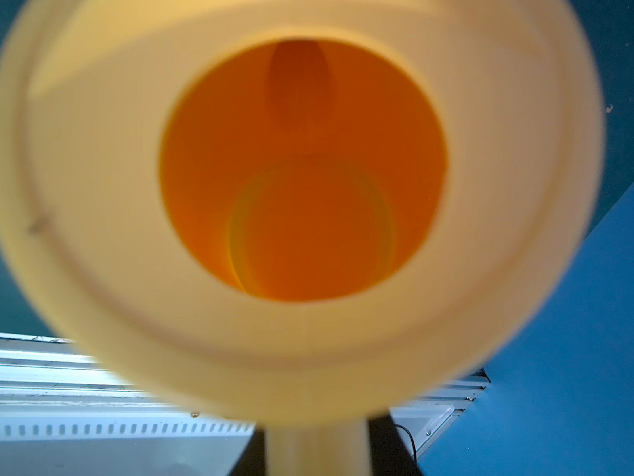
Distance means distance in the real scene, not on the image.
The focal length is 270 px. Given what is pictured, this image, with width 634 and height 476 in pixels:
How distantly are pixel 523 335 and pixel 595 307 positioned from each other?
101 millimetres

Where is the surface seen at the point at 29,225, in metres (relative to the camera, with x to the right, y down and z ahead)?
(-0.070, -0.003, 0.063)

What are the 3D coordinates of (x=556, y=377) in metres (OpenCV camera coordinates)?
(0.344, 0.187, 0.394)

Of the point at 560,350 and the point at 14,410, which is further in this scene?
the point at 560,350

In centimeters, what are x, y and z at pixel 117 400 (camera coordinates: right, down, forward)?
(-22.3, 16.9, 29.6)

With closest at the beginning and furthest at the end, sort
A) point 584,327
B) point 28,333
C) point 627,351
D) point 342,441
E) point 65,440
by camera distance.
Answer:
point 342,441 < point 28,333 < point 65,440 < point 627,351 < point 584,327

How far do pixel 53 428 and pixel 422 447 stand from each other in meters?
0.594

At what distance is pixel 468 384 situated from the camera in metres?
0.463

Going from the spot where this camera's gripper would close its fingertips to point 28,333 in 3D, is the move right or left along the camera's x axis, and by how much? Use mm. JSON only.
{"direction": "left", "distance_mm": 251}

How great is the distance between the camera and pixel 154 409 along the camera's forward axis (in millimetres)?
317

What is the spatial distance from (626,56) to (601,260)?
233 mm

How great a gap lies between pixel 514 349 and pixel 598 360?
0.326ft

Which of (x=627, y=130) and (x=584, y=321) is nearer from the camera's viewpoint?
(x=627, y=130)

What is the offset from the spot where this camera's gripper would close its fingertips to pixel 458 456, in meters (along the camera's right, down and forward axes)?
(0.264, 0.330, 0.412)

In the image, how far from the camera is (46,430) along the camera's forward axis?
0.290m

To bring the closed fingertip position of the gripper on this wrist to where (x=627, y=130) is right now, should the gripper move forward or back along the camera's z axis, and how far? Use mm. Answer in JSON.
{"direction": "forward", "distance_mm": 176}

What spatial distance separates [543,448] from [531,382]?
0.265 feet

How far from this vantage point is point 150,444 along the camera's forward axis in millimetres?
344

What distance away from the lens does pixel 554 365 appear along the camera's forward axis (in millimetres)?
397

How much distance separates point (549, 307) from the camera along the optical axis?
0.400 meters

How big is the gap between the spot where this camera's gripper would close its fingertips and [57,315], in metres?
0.076

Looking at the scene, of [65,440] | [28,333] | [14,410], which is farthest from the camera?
[65,440]

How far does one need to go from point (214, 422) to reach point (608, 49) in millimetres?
551

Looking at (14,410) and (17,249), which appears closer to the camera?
(17,249)

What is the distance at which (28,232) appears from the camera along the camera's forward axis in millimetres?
63

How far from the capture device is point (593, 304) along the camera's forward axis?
0.362 m

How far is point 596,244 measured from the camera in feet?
1.157
